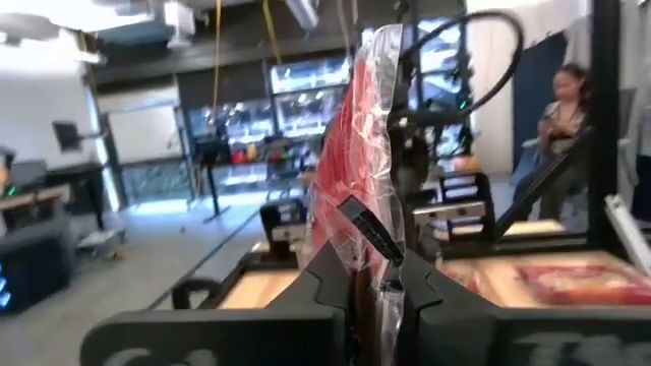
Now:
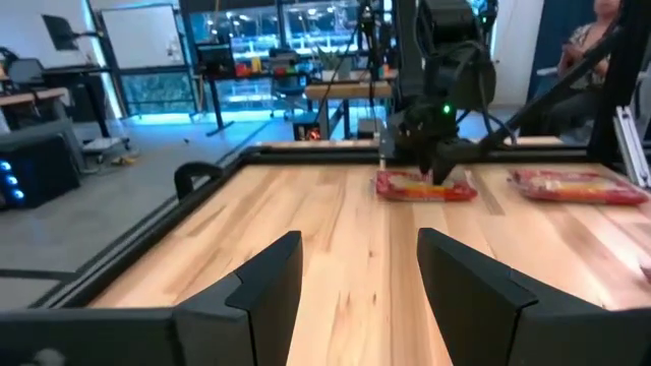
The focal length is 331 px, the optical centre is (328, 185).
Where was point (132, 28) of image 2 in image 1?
[135, 126]
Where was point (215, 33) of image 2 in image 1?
[212, 122]
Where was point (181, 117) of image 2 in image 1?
[178, 205]
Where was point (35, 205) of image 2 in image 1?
[19, 311]
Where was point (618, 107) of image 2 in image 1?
[607, 197]
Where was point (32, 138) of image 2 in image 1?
[26, 239]
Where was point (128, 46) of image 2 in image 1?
[130, 142]
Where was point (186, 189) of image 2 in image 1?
[184, 305]
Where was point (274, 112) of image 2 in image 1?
[270, 194]
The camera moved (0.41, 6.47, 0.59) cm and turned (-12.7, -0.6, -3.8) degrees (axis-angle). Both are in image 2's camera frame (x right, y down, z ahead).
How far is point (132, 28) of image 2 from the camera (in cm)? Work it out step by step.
Match in image 1: (135, 126)
Lens distortion: small
Corrected for the turn = (135, 126) rotated by (12.7, 0.6, 3.8) degrees = (133, 33)
Disparity in y = 33 − 28 = 5 px, too small to triangulate
Depth ≈ 440.7 cm
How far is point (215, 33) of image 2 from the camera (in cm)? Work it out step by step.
Match in image 1: (212, 122)
Lens distortion: small
Corrected for the turn = (212, 122) rotated by (12.7, 0.6, 3.8) degrees = (215, 33)
Disparity in x = 215 − 215 = 0 px, too small to triangulate
Depth ≈ 416.1 cm
